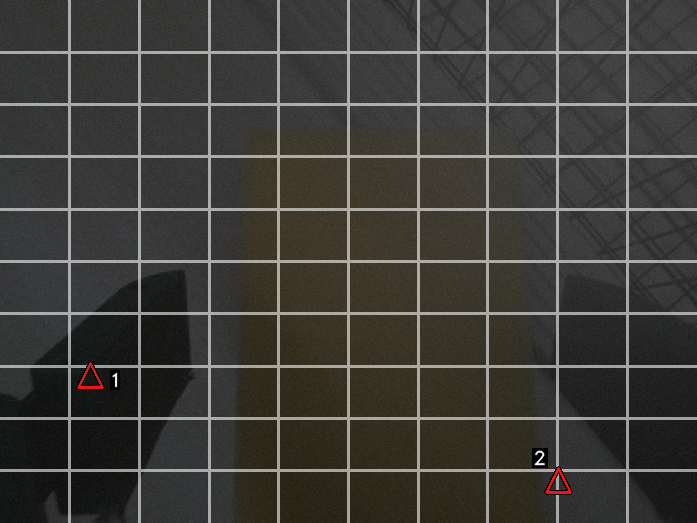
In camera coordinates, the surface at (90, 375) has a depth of 59 millimetres.
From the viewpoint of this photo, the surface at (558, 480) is 135 millimetres away.
